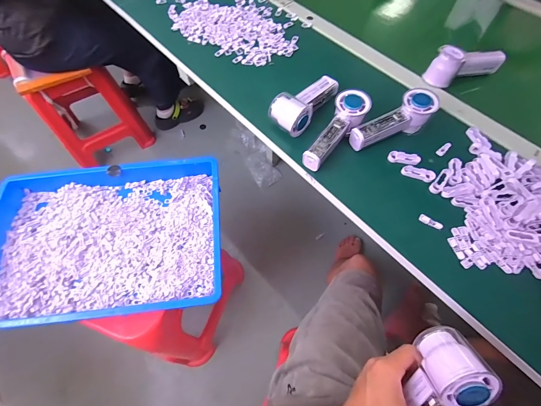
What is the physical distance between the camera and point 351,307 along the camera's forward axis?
0.551 meters

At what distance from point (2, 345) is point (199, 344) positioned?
0.669 m

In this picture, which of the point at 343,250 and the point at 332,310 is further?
the point at 343,250

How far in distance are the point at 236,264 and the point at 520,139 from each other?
916 mm

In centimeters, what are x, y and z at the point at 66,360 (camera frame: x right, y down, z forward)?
(-69.0, 53.3, 93.0)

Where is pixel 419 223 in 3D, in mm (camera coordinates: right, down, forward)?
(232, 31, 428)

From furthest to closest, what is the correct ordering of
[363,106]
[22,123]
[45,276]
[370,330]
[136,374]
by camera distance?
[22,123] > [136,374] > [45,276] > [370,330] > [363,106]

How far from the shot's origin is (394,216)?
1.426ft

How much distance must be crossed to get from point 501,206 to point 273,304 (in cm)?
77.2

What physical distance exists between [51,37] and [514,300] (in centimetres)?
128.8

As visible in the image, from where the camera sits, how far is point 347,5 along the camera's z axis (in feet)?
3.320

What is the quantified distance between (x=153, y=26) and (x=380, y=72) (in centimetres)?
52.1

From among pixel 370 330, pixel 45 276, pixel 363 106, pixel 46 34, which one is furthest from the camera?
pixel 46 34

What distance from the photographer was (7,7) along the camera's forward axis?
74.3 centimetres

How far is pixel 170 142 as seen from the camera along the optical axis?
4.571 feet

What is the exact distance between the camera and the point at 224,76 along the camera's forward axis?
0.568 meters

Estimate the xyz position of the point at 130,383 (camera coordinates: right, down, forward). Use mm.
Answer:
(-526, 677, 1030)

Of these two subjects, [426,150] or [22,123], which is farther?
[22,123]

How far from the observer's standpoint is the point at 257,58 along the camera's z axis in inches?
23.15

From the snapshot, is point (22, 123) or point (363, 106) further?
point (22, 123)

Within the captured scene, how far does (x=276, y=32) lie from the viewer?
62.5 centimetres

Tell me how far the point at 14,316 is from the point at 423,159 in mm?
866

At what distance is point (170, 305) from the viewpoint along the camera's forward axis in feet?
1.904
